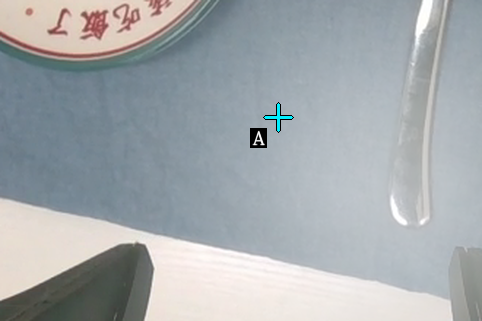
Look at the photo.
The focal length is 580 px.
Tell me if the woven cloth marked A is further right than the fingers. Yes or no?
No.
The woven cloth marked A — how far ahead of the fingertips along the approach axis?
11.4 cm.
